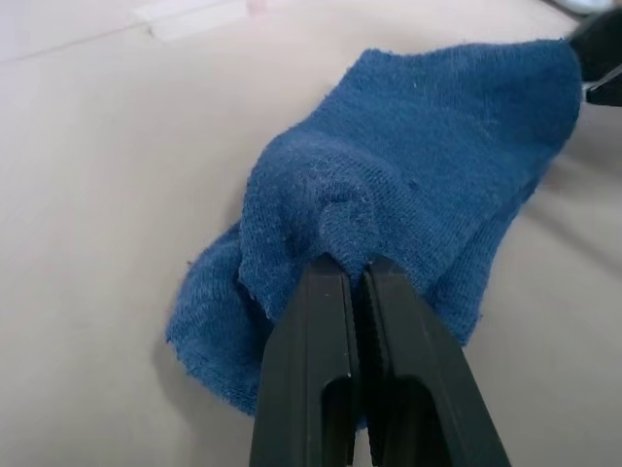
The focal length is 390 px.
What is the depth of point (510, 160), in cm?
14.6
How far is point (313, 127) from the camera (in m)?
0.15
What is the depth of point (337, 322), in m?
0.07
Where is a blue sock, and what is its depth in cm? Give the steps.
Location: (413, 167)
Opposite edges: (271, 142), (487, 278)
Size in pixels = √((487 − 271)² + (278 − 142)²) = 255 px
Real size ≈ 8.3 cm
Depth = focal length × real size / size in pixels = 390 × 8.3 / 255 = 12.7 cm
